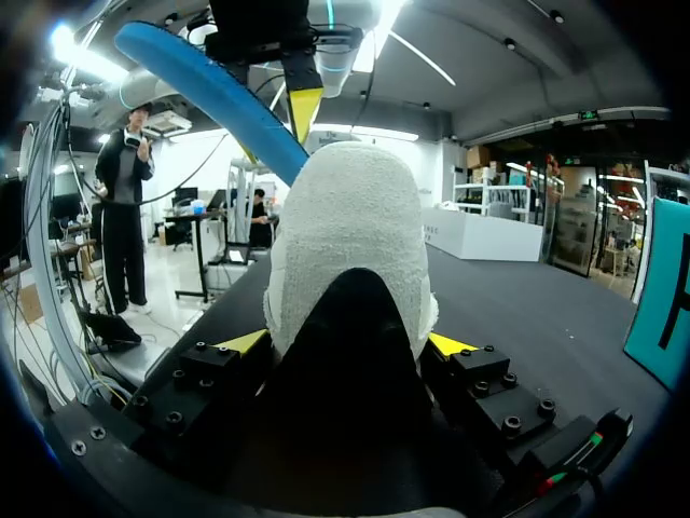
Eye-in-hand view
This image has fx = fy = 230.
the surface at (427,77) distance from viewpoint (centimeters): 304
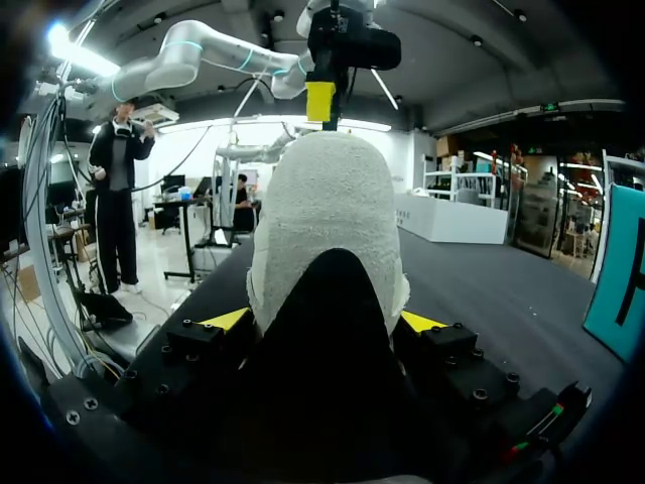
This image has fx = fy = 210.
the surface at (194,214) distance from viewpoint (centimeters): 213
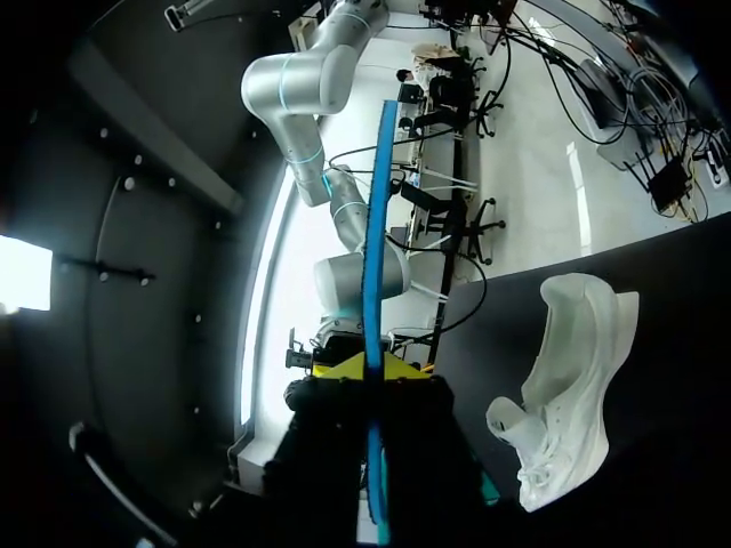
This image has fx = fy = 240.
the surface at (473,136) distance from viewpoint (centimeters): 293
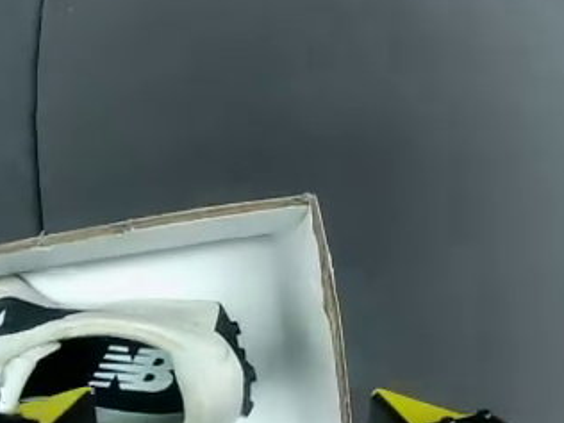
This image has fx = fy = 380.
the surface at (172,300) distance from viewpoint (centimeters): 25
